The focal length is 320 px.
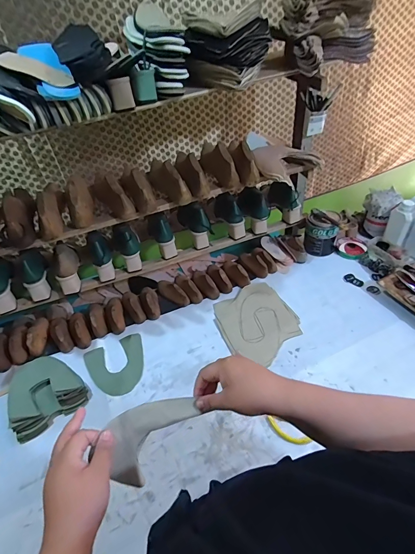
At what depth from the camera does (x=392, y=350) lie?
0.831 m

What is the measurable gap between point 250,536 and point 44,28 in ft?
3.668

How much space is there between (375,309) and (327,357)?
233mm

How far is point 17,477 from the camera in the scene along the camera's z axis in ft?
2.220

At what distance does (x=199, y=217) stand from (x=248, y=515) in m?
0.804

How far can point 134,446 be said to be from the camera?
431 mm

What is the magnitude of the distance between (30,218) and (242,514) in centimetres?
82.9

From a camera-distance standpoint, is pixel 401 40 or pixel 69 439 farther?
pixel 401 40

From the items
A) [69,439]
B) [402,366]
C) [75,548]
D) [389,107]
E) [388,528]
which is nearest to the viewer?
[388,528]

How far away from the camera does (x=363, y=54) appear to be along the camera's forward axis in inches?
30.41

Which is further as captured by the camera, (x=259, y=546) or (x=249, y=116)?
(x=249, y=116)

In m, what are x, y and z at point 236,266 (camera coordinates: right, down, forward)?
(0.094, -0.034, 1.036)

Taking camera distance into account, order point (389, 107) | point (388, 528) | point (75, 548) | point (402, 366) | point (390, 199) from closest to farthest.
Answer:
point (388, 528), point (75, 548), point (402, 366), point (390, 199), point (389, 107)

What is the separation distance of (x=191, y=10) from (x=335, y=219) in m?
0.747

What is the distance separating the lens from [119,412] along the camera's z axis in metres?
0.763

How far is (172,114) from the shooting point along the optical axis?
3.495 feet

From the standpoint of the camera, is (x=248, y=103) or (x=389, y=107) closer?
(x=248, y=103)

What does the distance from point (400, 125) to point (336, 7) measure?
0.927 meters

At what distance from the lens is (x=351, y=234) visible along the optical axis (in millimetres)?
1133

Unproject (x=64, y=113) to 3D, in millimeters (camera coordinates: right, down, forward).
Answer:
(-280, -320, 621)

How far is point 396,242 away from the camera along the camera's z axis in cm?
106.1

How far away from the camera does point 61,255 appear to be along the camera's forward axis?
0.871 meters

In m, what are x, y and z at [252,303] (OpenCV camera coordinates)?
(0.138, 0.080, 0.971)
